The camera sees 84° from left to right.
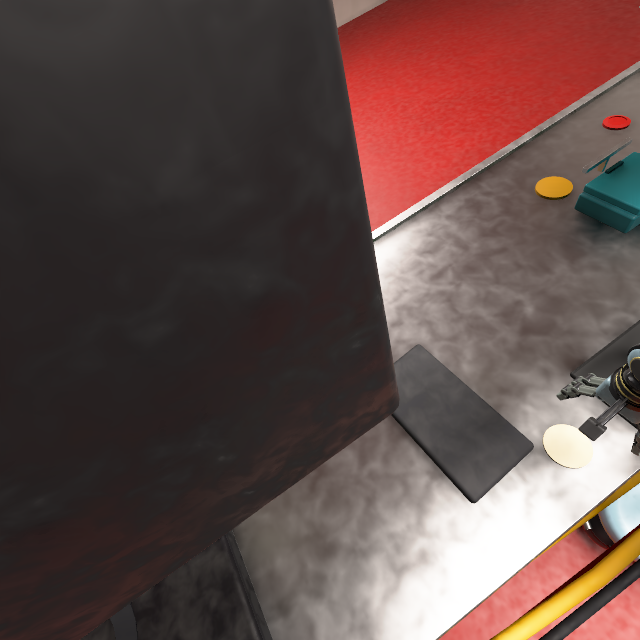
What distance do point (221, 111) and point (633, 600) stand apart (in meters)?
1.892

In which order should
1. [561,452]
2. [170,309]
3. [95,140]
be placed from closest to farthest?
[95,140] < [170,309] < [561,452]

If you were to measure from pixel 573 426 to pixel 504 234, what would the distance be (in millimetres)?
596

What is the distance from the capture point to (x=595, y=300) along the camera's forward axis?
3.012 ft

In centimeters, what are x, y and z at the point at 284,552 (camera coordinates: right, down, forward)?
(-7.7, 50.6, 77.7)

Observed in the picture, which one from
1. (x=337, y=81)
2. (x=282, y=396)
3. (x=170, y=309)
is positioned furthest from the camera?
(x=282, y=396)

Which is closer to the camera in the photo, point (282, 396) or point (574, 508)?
point (282, 396)

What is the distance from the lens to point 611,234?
3.324ft

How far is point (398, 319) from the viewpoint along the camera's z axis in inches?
40.55

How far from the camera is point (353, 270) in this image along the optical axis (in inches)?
7.11

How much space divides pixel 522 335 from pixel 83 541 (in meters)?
0.967

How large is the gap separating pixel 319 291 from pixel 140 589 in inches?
12.86

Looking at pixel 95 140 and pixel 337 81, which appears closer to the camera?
pixel 95 140

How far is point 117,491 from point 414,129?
11.494ft

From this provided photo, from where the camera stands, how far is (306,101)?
0.373 ft

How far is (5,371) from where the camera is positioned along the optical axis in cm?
12.0

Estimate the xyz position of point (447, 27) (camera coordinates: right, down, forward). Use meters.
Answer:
(1.436, -3.296, 4.020)

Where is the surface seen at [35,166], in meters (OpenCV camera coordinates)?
(-0.071, -0.038, 0.089)

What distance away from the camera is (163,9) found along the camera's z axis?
0.083 metres

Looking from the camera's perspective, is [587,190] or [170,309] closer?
[170,309]

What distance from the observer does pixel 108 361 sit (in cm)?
13.9

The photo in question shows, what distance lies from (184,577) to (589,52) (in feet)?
14.826

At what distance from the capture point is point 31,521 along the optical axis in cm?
17.7
